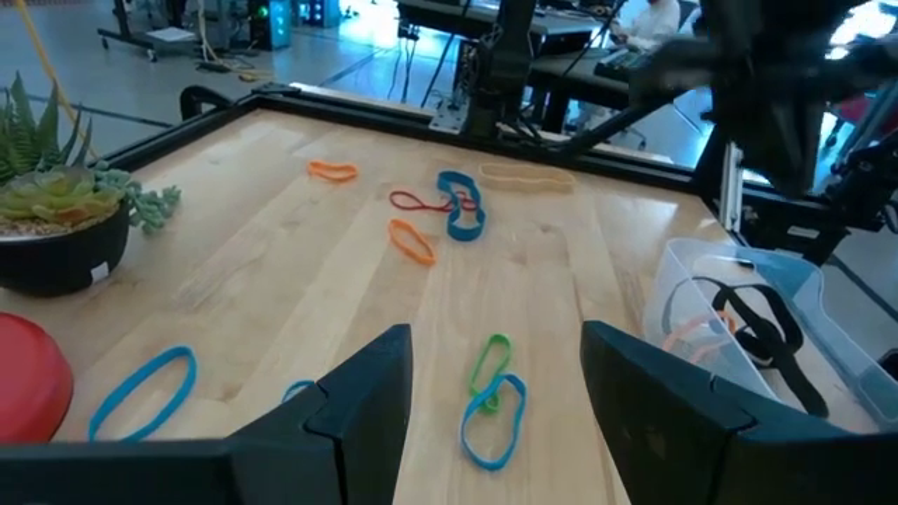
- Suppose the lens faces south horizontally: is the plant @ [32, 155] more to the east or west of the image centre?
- east
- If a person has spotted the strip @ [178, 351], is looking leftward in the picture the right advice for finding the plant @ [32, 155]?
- yes
